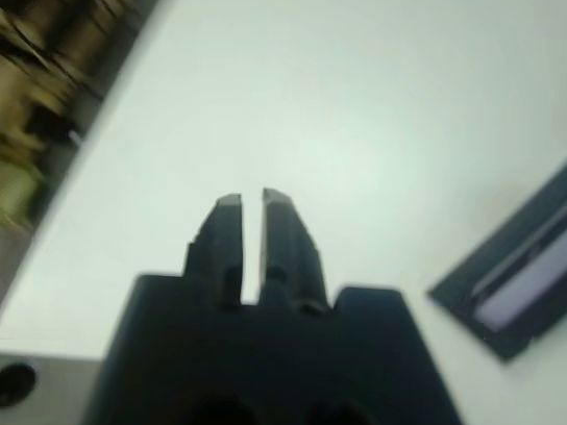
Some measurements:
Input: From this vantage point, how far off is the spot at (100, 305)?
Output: around 14.0in
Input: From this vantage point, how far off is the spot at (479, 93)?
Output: around 9.4in
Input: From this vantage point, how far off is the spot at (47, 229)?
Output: around 18.1in
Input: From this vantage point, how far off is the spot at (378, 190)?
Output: around 9.8in
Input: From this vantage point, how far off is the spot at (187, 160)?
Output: around 14.0in
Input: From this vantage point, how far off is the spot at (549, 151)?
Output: around 8.2in
